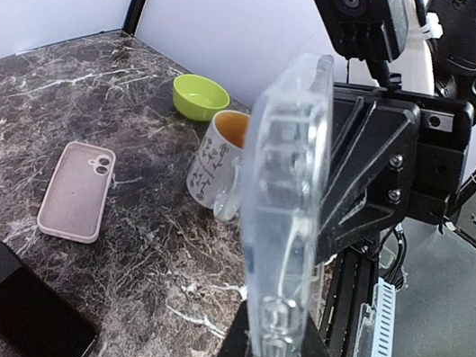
(1) Which side of the black phone do I put my fingers on to slide it farther from the gripper, left or right, in the camera view?
Solution: Right
(2) If I rotate the picture 90 degrees clockwise, is the gripper above or below the black phone?
Solution: Below
